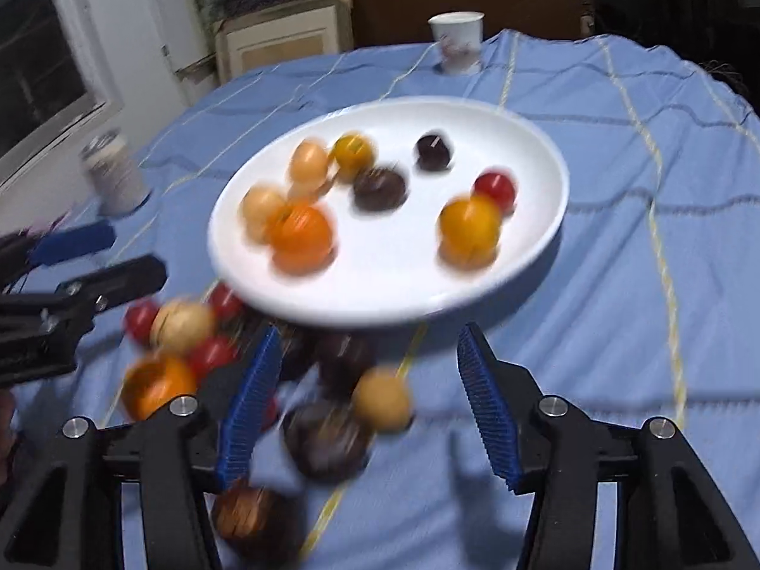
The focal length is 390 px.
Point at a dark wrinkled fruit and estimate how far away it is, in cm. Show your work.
Pixel: (380, 187)
Endpoints: (353, 189), (406, 189)
Apparent size = 406 - 353 = 53 px
Real size: about 3.8 cm
Distance = focal length * real size / apparent size = 390 * 3.8 / 53 = 28.0 cm
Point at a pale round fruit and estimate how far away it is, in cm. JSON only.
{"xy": [183, 322], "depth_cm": 20.8}
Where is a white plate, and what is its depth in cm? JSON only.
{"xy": [387, 273], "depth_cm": 23.8}
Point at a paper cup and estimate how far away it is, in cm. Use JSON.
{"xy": [455, 30], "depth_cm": 46.3}
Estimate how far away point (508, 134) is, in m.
0.300
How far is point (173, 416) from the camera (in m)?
0.067
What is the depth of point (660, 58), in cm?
45.5
